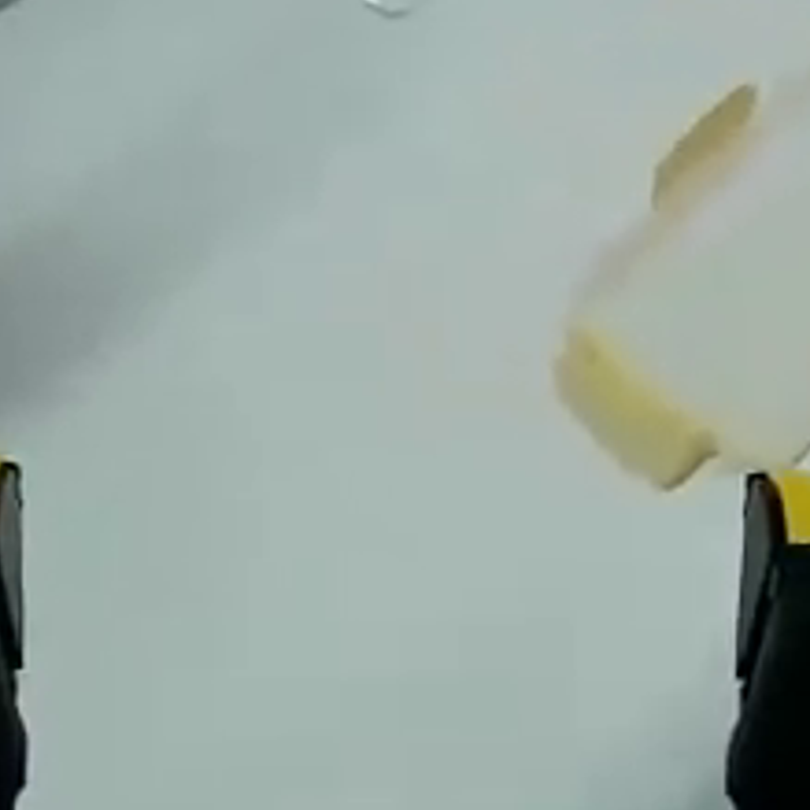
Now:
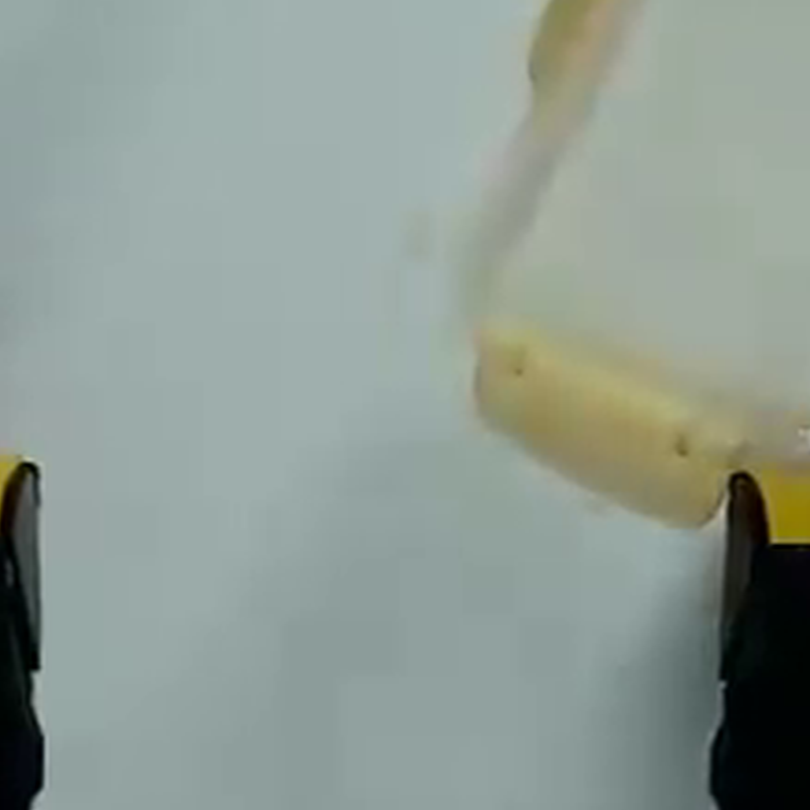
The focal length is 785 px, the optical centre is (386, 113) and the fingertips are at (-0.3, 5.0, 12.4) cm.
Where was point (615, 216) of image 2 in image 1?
[677, 293]
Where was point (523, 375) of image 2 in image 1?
[591, 374]
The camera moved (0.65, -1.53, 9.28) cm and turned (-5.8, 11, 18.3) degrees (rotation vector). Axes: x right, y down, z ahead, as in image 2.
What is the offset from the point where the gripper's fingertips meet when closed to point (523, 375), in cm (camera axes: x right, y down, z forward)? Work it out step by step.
Match in image 1: (591, 374)
Lens distortion: noticeable, but triangulation still works here
Corrected for the turn = (591, 374) rotated by (5.8, -11, -18.3) degrees = (490, 232)
Parallax in y = 232 - 375 = -143 px
Pixels from centre = 232 - 113 = 119 px
Depth = (focal length * move down - pixels from centre * move ahead) / parallax = (785 * (-1.53) - 119 * 9.28) / (-143) = (-1201.05 - 1104.32) / (-143) = -2305.37 / (-143) = 16.1 cm
Right of the camera ~ 3.0 cm
Down from the camera ~ 5.7 cm
From the fingertips = (right, down, depth) - fingertips = (3.0, 5.7, 16.1) - (-0.3, 5.0, 12.4) = (3.3, 0.7, 3.7) cm
Between the fingers? no
